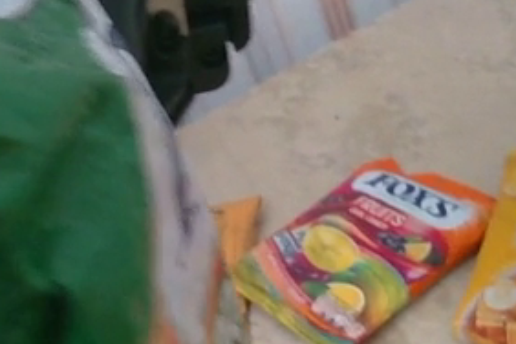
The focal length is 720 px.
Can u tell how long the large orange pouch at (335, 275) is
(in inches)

My estimate is 6.3 inches.

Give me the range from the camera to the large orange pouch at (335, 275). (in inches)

18.7 inches or so.

